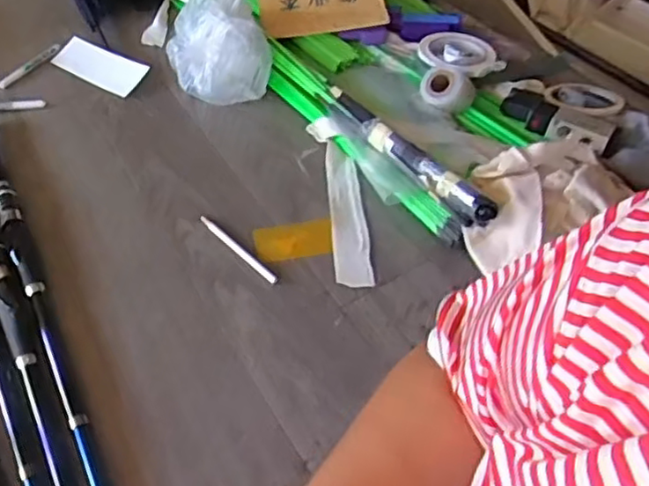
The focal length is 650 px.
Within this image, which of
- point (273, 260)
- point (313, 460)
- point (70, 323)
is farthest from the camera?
point (273, 260)

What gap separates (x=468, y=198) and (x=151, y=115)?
1.485ft

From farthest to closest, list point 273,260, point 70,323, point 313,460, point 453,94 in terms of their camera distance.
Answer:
point 453,94 > point 273,260 > point 70,323 > point 313,460

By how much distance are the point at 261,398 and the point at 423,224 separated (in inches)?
10.92

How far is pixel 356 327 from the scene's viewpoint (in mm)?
697

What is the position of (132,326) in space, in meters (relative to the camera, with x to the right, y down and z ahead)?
(-0.206, 0.089, 0.677)

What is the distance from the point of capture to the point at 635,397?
25.1 cm

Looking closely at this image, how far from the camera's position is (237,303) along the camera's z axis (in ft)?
2.31

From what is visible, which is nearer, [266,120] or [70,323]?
[70,323]

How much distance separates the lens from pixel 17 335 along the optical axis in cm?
64.1

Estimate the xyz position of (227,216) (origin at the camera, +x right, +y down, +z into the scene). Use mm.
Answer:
(-119, -33, 779)

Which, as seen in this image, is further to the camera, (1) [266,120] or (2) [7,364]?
(1) [266,120]

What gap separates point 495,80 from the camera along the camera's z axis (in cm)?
91.5

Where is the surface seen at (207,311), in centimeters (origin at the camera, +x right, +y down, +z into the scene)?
(-12.8, 7.3, 69.6)

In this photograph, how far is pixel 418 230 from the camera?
773 mm

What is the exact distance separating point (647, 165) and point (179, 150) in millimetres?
560

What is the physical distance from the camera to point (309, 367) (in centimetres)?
66.3

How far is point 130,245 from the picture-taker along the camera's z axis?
2.432ft

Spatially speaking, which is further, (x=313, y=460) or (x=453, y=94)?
(x=453, y=94)

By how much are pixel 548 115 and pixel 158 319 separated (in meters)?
0.53

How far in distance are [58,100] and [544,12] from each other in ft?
3.41

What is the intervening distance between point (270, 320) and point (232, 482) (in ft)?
0.55

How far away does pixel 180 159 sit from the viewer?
838 millimetres
